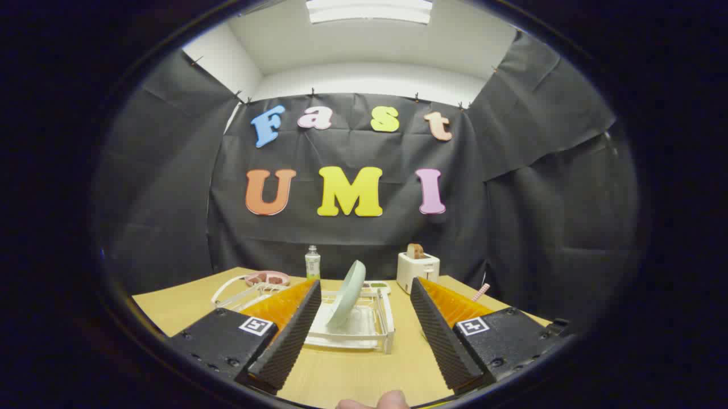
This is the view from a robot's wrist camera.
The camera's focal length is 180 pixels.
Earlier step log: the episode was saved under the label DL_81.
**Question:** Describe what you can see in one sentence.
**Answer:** My two gripper jaws reach over a wooden table holding a pale green plate in a white rack, a toaster with bread and a clear bottle, with colorful letters on a black curtain behind.

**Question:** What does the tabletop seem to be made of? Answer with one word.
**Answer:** Wood

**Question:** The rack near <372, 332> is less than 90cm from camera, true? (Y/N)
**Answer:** Y.

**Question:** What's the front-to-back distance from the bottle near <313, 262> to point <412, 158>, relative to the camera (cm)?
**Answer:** 42.1cm.

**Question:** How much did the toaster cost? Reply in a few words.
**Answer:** Can't tell from the photo.

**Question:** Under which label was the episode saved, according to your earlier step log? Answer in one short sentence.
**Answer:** The episode was saved under the label DL_81.

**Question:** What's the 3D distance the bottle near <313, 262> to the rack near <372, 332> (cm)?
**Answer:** 40.9cm.

